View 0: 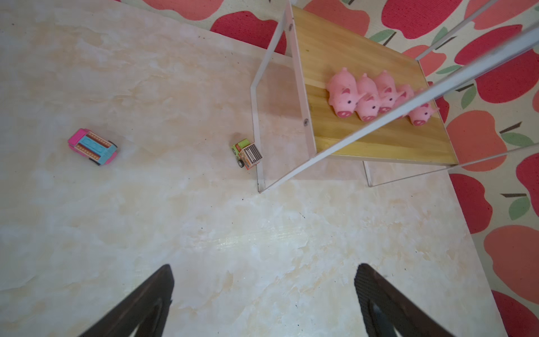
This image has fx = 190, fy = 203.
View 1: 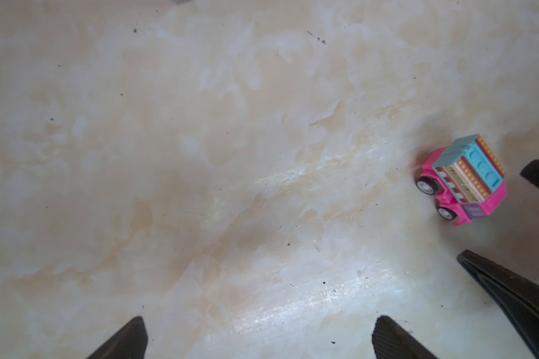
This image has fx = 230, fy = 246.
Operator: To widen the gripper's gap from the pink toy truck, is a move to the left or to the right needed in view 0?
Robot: right
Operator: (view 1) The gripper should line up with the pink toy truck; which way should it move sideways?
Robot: right
